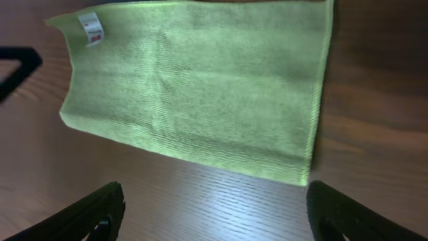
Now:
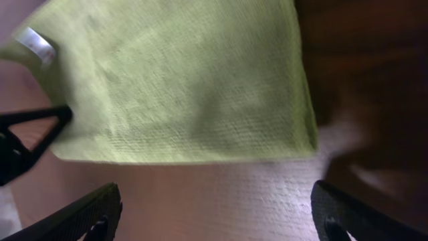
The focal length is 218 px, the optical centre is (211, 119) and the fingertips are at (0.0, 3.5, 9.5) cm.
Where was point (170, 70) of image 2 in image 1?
[226, 107]
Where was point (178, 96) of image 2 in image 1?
[228, 126]
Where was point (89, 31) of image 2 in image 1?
[160, 47]
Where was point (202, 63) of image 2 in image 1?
[252, 113]
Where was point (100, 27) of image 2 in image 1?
[173, 49]
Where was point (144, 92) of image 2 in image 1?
[198, 111]
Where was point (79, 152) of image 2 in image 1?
[102, 129]
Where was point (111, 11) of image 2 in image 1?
[188, 44]
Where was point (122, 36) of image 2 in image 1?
[192, 66]
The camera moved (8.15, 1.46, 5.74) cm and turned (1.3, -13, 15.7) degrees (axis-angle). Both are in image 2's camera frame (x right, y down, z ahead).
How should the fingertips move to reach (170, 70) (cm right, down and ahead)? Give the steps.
In image 1: (226, 107)
Lens distortion: small
Without the rotation = (226, 107) rotated by (-1.3, 13, -15.7) degrees = (273, 101)
Disparity in x = 273 - 170 = 103 px
Pixels from centre = 273 - 211 = 62 px
Depth = (focal length * move right - pixels from centre * move ahead) / disparity = (218 * 8.15 - 62 * 5.74) / 103 = (1776.7 - 355.88) / 103 = 1420.82 / 103 = 13.8 cm
Right of the camera = (x - centre x) * depth / focal length = (170 - 211) * 13.8 / 218 = -2.6 cm
Down from the camera = (y - centre y) * depth / focal length = (70 - 119) * 13.8 / 218 = -3.1 cm
Offset = (right, down, depth) - fingertips = (-2.6, -3.1, 13.8) - (0.0, 3.5, 9.5) = (-2.6, -6.6, 4.3) cm
Would the fingertips close on that exact spot? no
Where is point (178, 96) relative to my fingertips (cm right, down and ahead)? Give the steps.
In image 1: (228, 126)
Lens distortion: small
Without the rotation = (228, 126) rotated by (-1.3, 13, -15.7) degrees = (281, 119)
Disparity in x = 281 - 178 = 103 px
Pixels from centre = 281 - 211 = 70 px
Depth = (focal length * move right - pixels from centre * move ahead) / disparity = (218 * 8.15 - 70 * 5.74) / 103 = (1776.7 - 401.8) / 103 = 1374.9 / 103 = 13.3 cm
Right of the camera = (x - centre x) * depth / focal length = (178 - 211) * 13.3 / 218 = -2.0 cm
Down from the camera = (y - centre y) * depth / focal length = (96 - 119) * 13.3 / 218 = -1.4 cm
Offset = (right, down, depth) - fingertips = (-2.0, -1.4, 13.3) - (0.0, 3.5, 9.5) = (-2.0, -4.9, 3.8) cm
Would the fingertips close on that exact spot? no
